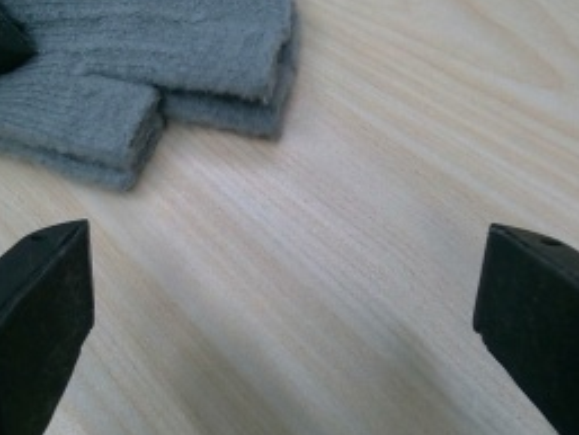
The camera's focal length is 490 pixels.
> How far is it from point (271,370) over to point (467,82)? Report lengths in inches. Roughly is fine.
about 4 inches
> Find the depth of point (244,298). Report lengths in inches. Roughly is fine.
about 5 inches
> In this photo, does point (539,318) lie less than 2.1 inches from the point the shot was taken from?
nope
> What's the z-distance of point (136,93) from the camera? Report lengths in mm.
about 140 millimeters
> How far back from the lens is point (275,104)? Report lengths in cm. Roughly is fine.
about 15 centimeters
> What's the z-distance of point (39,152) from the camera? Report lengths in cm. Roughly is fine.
about 14 centimeters
